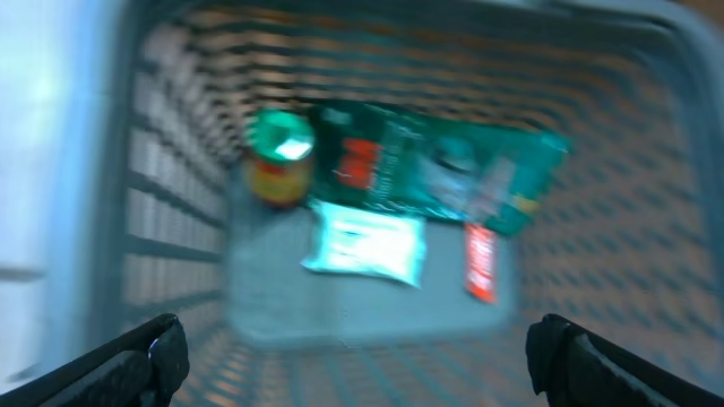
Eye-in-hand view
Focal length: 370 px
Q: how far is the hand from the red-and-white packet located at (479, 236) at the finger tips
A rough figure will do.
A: I estimate 0.39 metres.
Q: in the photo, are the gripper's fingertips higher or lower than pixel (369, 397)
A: In the photo, the gripper's fingertips appear higher than pixel (369, 397).
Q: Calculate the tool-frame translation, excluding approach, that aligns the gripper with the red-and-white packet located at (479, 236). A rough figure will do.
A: Go 0.14 metres to the right and 0.17 metres down.
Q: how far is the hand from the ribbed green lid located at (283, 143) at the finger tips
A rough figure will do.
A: I estimate 0.23 metres.
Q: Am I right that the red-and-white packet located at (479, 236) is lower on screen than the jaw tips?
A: No.
